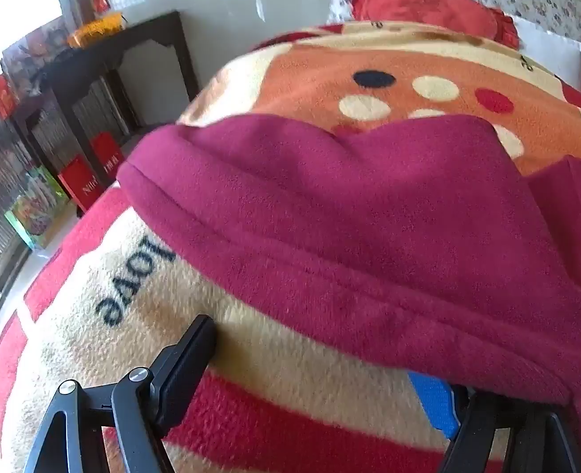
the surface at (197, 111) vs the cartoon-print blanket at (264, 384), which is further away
the surface at (197, 111)
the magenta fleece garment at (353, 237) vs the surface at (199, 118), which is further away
the surface at (199, 118)
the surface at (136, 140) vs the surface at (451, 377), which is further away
the surface at (136, 140)
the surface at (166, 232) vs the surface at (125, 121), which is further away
the surface at (125, 121)
